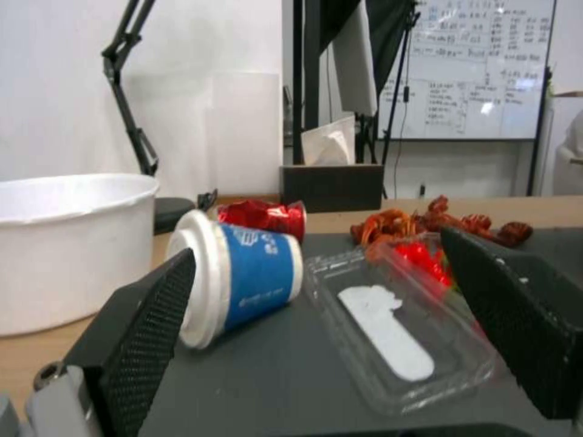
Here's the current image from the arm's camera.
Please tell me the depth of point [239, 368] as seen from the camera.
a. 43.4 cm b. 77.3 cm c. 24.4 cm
c
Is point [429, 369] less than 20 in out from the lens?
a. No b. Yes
b
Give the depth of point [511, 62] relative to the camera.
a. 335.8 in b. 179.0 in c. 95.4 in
c
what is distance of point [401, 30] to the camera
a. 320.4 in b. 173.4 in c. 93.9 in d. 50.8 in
d
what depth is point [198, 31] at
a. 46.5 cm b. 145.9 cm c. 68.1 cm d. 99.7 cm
c
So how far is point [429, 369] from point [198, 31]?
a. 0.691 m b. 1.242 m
a
